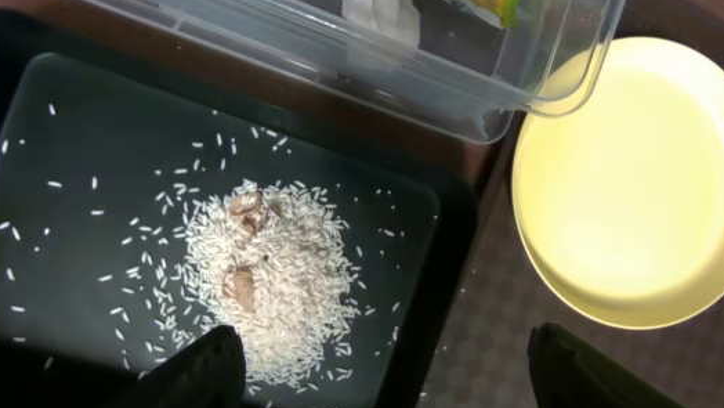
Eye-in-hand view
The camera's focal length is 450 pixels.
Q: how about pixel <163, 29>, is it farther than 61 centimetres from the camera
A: No
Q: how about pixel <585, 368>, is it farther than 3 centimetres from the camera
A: Yes
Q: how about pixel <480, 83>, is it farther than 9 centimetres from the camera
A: Yes
